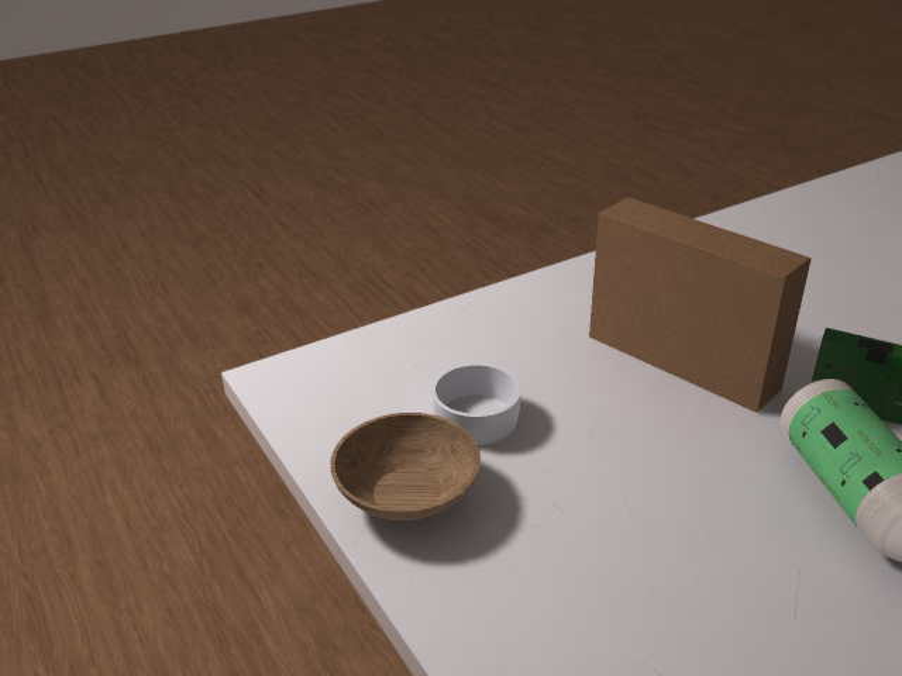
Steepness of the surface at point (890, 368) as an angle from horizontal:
90°
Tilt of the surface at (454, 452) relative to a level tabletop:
50°
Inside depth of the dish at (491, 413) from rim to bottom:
3.3 cm
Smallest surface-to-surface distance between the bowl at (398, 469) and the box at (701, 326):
23.3 cm
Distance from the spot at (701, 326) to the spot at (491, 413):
21.8 cm
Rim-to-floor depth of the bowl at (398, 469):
3.5 cm
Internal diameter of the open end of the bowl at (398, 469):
11.4 cm
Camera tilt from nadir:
57°
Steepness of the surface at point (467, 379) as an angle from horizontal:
86°
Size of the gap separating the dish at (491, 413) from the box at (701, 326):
14.0 cm
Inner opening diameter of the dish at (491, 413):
7.3 cm
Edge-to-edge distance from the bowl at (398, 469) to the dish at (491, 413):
1.6 cm
